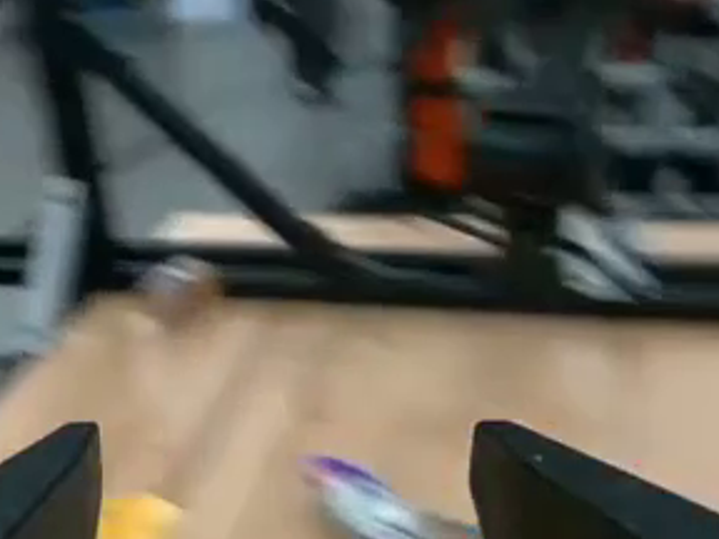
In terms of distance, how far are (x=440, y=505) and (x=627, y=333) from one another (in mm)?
232

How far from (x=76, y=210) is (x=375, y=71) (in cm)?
222.9

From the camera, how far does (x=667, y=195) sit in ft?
7.177

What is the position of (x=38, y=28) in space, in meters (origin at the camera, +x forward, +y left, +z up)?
(0.599, 0.247, 0.188)

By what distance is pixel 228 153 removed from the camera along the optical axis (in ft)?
2.061

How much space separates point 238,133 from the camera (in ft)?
11.341

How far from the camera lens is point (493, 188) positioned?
0.613 meters

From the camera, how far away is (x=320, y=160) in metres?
3.066

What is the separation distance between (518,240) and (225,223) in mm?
304

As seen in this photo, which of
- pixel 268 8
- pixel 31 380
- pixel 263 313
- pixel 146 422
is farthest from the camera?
pixel 263 313

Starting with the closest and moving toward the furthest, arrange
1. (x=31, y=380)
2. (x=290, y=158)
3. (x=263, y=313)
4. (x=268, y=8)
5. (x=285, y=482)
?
(x=268, y=8)
(x=285, y=482)
(x=31, y=380)
(x=263, y=313)
(x=290, y=158)

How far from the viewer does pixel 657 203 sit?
2.202m

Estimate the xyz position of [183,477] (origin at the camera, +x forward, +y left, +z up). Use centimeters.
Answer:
(46.6, 10.5, -12.5)

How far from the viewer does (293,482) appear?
0.461 m

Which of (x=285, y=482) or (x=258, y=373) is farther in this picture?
(x=258, y=373)

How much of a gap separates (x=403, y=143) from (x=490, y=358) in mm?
2315

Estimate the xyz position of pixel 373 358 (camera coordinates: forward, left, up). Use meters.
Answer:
(0.587, -0.008, -0.064)

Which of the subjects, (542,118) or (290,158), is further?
(290,158)

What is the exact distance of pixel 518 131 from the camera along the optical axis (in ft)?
1.925

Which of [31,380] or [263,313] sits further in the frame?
[263,313]

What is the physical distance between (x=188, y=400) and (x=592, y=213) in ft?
1.063

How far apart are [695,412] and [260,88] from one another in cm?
383.7

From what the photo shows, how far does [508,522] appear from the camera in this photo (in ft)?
0.323
